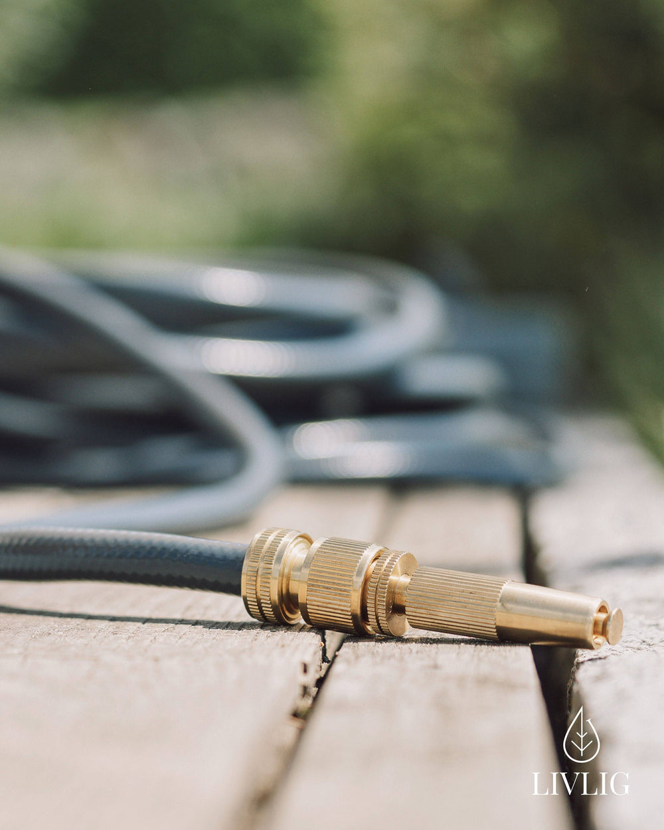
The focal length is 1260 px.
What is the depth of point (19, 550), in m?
0.485
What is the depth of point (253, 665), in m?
0.423
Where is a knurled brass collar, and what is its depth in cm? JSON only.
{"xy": [272, 574], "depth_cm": 45.0}
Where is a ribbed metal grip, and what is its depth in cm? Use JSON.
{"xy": [453, 601], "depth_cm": 44.0}
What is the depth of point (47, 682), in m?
0.415
